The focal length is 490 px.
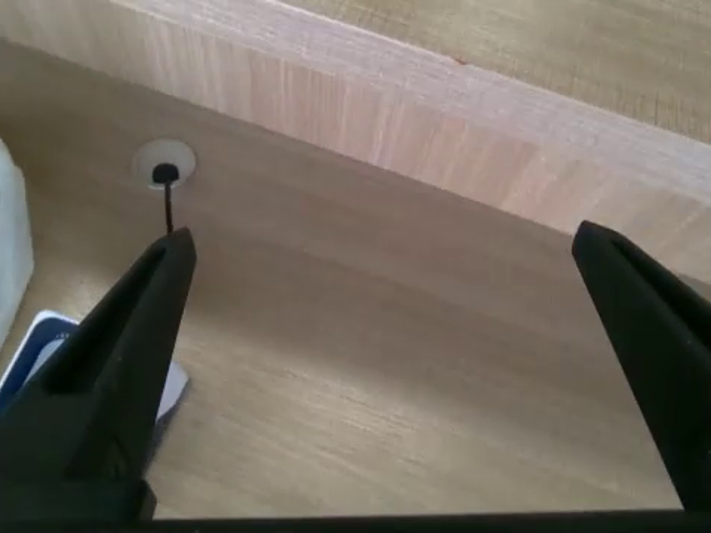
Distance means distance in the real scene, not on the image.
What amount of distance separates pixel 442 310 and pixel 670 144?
257 mm

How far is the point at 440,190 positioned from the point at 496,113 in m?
0.29

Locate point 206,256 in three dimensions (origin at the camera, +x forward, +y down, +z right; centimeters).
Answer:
(40.9, -0.8, -12.6)

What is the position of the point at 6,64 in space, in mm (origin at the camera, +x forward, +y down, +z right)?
(476, -205, -352)

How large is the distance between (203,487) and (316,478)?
78mm

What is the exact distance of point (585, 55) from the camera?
0.20m

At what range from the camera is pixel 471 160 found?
1.403 feet

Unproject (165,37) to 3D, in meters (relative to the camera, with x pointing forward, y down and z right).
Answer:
(0.419, -0.202, -0.167)

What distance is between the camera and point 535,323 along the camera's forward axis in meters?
0.43

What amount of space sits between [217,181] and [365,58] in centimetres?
29.3

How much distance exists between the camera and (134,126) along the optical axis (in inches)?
18.25

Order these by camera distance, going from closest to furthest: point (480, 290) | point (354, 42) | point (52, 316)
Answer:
point (354, 42) < point (52, 316) < point (480, 290)

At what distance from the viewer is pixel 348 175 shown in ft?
1.54

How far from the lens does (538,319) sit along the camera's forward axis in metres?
0.43

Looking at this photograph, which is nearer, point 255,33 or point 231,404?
point 255,33

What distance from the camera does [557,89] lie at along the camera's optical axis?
18.0 centimetres

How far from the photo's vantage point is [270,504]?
329 mm

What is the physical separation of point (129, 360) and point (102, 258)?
35.8 cm

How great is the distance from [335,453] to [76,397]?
304 millimetres

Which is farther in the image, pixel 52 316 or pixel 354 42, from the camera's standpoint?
pixel 52 316

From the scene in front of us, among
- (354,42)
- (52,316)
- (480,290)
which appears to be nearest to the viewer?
(354,42)

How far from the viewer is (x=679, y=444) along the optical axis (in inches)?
3.32

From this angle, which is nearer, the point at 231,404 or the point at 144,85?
the point at 231,404
